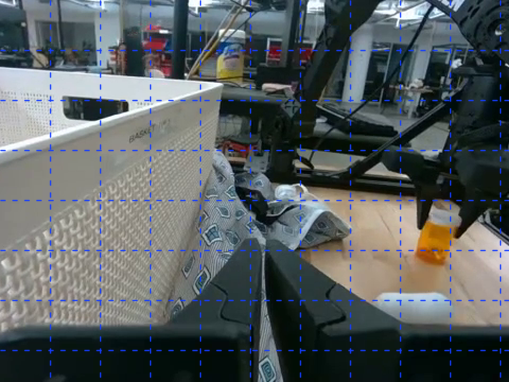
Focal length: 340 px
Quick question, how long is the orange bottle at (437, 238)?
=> 0.077 metres
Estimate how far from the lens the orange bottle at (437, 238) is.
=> 0.470 metres
